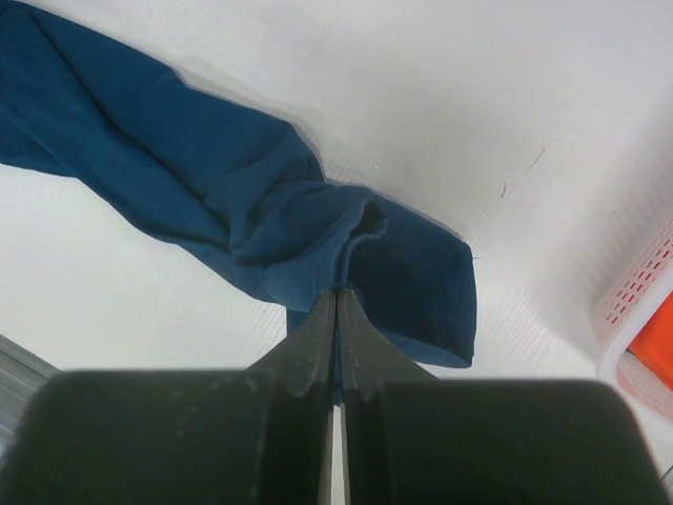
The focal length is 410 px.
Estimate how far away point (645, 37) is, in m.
0.351
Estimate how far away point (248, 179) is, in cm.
36.5
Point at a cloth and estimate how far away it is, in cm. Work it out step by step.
Position in the image: (208, 174)
Edges: (193, 254), (272, 118)
Size in the image = sqrt((272 - 193)^2 + (254 - 118)^2) = 157 px
True size: about 15.3 cm
Depth = focal length * true size / size in the image = 410 * 15.3 / 157 = 40.0 cm
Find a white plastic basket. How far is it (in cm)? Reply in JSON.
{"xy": [644, 284], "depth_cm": 31.5}
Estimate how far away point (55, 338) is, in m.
0.460
